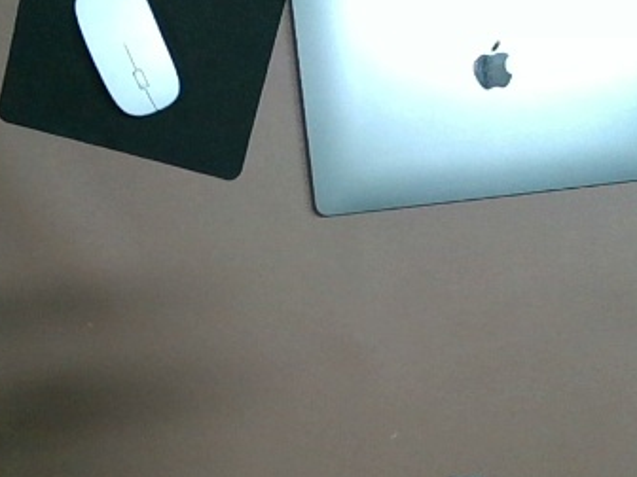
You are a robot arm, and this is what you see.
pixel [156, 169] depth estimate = 24 inches
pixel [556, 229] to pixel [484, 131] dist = 4 inches
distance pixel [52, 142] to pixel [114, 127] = 2 inches
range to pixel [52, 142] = 23 inches
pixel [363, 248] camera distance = 24 inches
